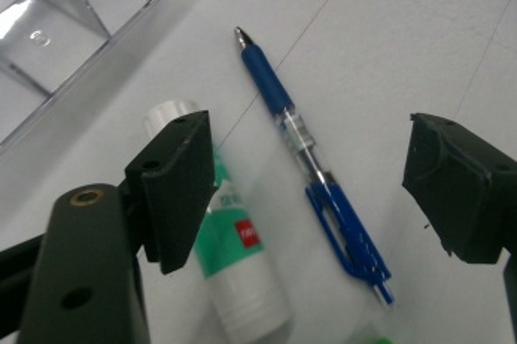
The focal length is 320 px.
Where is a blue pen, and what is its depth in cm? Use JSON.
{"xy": [358, 255], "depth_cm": 13.3}
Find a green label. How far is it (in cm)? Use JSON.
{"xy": [228, 243], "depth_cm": 11.6}
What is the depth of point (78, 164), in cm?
14.6
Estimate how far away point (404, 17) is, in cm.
18.4
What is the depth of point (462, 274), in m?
0.141
